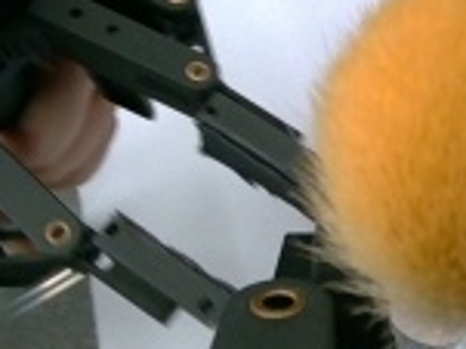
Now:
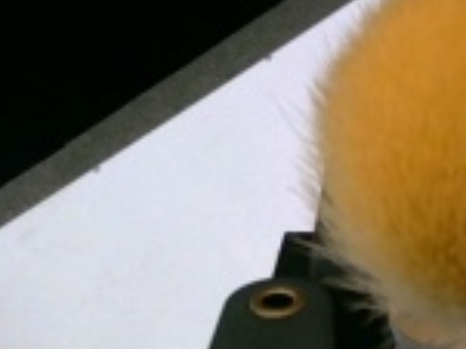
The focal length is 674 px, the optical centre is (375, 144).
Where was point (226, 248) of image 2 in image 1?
out of view
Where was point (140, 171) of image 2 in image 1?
out of view
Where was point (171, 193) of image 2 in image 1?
out of view
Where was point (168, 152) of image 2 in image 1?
out of view
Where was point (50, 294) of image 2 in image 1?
out of view
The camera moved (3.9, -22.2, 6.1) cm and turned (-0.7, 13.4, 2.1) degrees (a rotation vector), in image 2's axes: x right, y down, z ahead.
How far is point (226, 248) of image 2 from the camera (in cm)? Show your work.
In image 1: out of view, so can't triangulate
Depth ≈ 36.0 cm
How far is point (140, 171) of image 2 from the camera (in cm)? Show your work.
In image 1: out of view, so can't triangulate
Depth ≈ 40.5 cm
